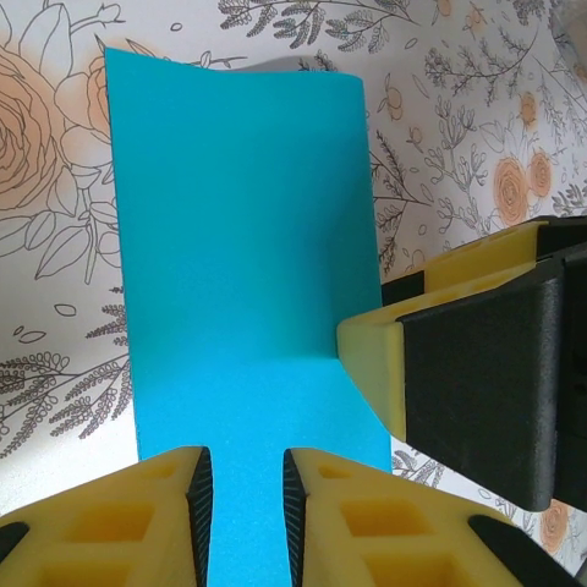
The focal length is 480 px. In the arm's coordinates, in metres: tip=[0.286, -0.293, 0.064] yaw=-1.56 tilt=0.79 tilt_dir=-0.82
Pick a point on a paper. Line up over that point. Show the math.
Paper: pixel (235, 220)
Going straight down, the gripper lands at: (142, 425)
Error right in the picture ≈ 0.030 m
Error up in the picture ≈ 0.061 m
Picture right, in the arm's axes = (cos(yaw), sin(yaw)) = (cos(-1.56), sin(-1.56)) = (0.011, -1.000)
Picture up, in the arm's axes = (-sin(yaw), cos(yaw)) = (1.000, 0.011)
Move = error right * picture right + error up * picture up = 0.030 * (0.011, -1.000) + 0.061 * (1.000, 0.011) = (0.061, -0.029) m
Target = tip + move = (0.286, -0.293) + (0.061, -0.029) = (0.347, -0.322) m
Distance to move = sqrt(0.061^2 + (-0.029)^2) = 0.068 m
Already lined up (within 0.02 m)? 0.068 >= 0.02, so no
